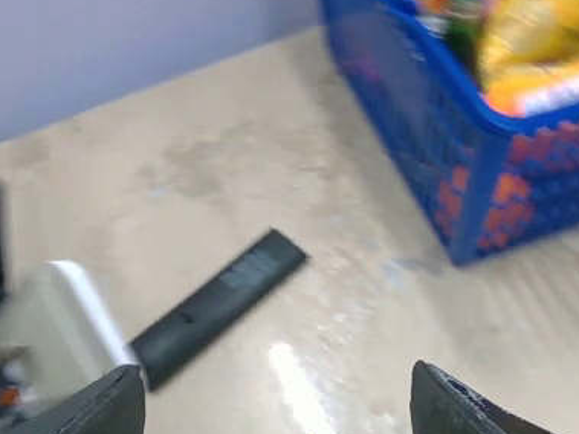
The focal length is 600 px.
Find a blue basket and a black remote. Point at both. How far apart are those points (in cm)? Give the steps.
Blue basket: pixel (498, 181), depth ≈ 40.4 cm
Black remote: pixel (182, 333), depth ≈ 49.8 cm
Difference in the image plane ≈ 25.2 cm
Depth difference = 49.8 - 40.4 = 9.4 cm
Total distance = √(difference in the image plane² + depth difference²) = √(25.2² + 9.4²) = 26.9 cm
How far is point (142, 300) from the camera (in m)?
0.542
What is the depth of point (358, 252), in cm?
54.7
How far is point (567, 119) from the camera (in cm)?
33.7
